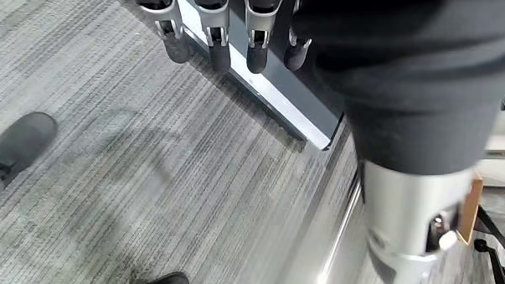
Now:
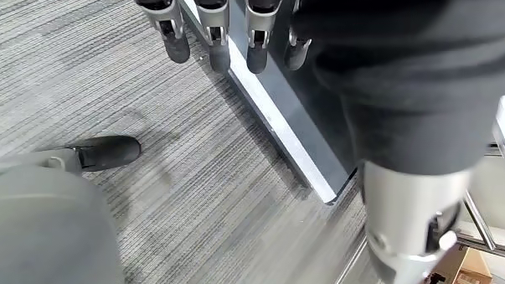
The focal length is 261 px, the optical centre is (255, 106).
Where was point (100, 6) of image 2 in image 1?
[41, 0]
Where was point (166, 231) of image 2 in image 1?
[177, 212]
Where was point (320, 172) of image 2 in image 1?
[311, 122]
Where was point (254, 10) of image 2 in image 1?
on the gripper
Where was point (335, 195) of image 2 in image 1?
[329, 140]
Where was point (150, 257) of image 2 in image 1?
[168, 239]
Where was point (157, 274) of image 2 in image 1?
[179, 252]
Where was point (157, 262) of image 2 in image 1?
[176, 242]
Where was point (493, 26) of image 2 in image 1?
on the gripper
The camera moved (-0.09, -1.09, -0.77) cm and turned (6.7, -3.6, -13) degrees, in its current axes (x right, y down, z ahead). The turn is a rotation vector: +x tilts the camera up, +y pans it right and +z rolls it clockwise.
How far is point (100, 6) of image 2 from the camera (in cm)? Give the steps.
Same point in image 1: (41, 0)
Lens distortion: small
Corrected for the turn = (41, 0) rotated by (-6.7, 3.6, 13) degrees = (99, -1)
Shift in y = -1 − 6 = -7 px, too small to triangulate
Depth ≈ 53.6 cm
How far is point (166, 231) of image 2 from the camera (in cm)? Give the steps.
Same point in image 1: (177, 212)
Lens distortion: small
Corrected for the turn = (177, 212) rotated by (-6.7, 3.6, 13) degrees = (165, 227)
Shift in y = 227 − 231 = -4 px, too small to triangulate
Depth ≈ 56.3 cm
